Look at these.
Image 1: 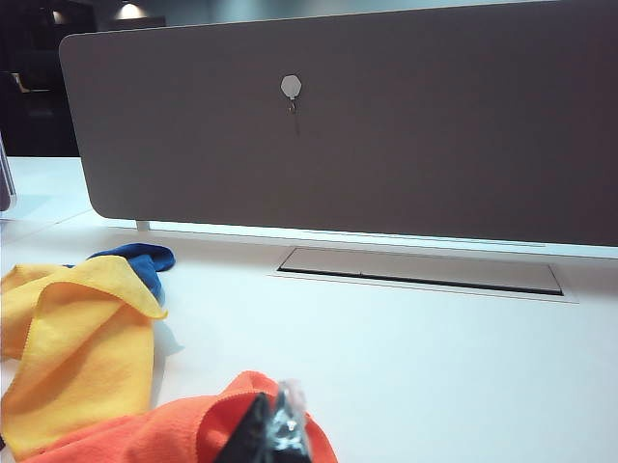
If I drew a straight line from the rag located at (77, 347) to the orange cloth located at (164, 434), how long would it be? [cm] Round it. 15 cm.
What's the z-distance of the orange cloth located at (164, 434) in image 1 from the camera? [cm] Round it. 26 cm.
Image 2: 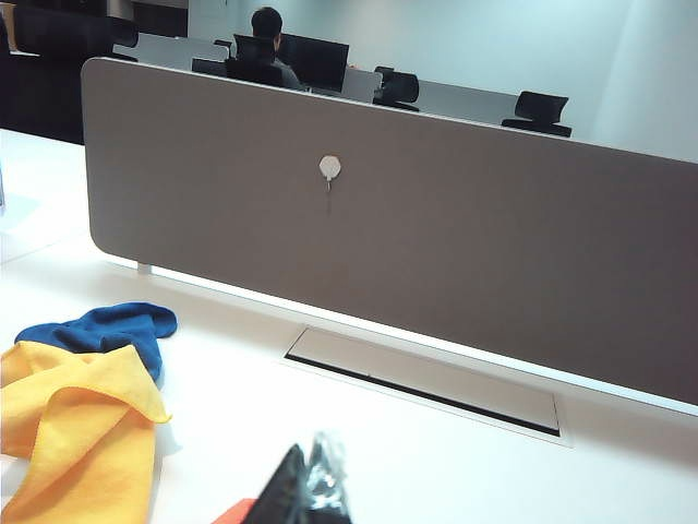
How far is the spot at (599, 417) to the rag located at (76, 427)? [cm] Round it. 62 cm.
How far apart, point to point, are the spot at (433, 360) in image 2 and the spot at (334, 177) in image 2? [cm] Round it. 31 cm.
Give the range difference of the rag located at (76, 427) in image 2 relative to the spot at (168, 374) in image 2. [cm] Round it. -20 cm.
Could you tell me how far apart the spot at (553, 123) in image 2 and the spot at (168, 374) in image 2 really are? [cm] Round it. 283 cm.
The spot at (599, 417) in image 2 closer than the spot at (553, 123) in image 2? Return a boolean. True
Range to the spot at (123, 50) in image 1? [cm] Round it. 71 cm.
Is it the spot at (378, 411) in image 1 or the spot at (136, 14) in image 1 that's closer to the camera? The spot at (378, 411) in image 1.
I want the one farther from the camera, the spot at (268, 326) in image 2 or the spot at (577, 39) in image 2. The spot at (577, 39) in image 2.
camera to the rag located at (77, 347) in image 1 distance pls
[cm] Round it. 36 cm.
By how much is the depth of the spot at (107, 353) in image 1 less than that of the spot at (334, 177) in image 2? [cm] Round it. 33 cm.
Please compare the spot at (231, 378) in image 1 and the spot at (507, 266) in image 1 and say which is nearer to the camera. The spot at (231, 378) in image 1.
